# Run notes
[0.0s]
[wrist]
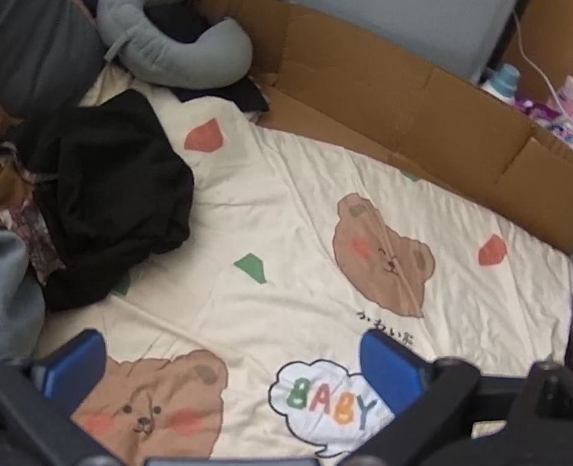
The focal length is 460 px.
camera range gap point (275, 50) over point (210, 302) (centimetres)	24.9
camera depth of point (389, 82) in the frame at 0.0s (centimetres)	82.5
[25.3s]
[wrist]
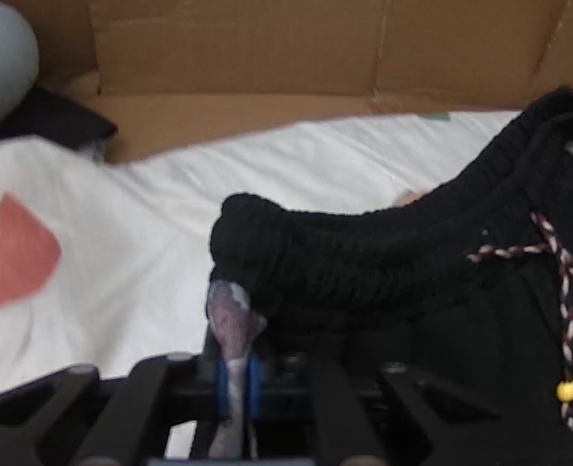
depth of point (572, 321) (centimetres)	19.5
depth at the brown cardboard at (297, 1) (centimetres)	40.6
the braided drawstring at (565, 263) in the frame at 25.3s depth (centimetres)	20.9
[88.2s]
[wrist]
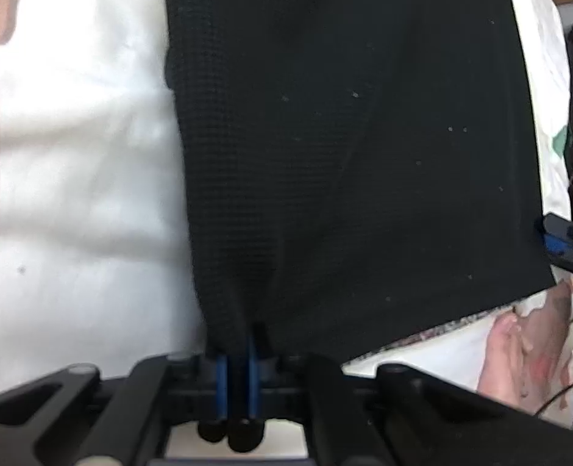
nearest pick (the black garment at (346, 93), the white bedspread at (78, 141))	white bedspread
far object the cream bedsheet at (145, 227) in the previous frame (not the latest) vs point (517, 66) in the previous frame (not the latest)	point (517, 66) in the previous frame (not the latest)
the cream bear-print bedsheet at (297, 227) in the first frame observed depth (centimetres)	74.9
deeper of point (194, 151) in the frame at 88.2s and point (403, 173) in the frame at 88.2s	point (403, 173) in the frame at 88.2s
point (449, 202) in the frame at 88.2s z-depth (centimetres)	25.3
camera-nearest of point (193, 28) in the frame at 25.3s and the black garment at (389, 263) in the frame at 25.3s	black garment at (389, 263) in the frame at 25.3s
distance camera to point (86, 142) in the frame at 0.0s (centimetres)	56.0
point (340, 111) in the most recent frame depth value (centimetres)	18.6
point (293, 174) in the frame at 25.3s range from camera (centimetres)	34.8
